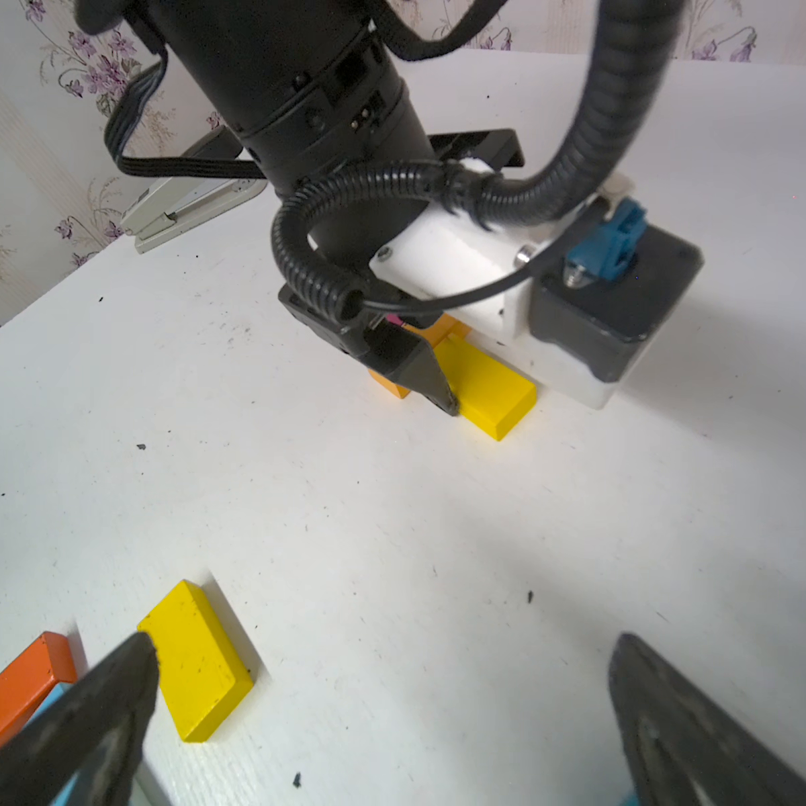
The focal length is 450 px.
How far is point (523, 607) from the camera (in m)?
0.187
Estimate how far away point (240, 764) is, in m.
0.187
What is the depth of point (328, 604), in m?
0.212
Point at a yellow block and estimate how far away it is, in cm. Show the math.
Position in the image: (205, 681)
Edge pixels: (158, 604), (223, 720)
Apparent size = √((223 - 158)² + (720 - 604)²) = 133 px
True size ≈ 6.0 cm
Distance = focal length · true size / apparent size = 450 · 6.0 / 133 = 20.3 cm
